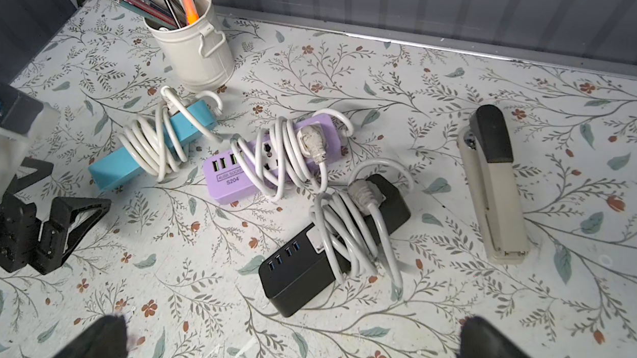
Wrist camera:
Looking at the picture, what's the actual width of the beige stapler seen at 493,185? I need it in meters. Around 0.049 m, I'd say.
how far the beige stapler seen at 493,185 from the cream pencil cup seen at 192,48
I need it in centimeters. roughly 38.6 cm
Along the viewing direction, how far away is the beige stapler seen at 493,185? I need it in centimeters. Depth: 33.9 cm.
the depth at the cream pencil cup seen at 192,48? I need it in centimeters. I'd estimate 45.5 cm.
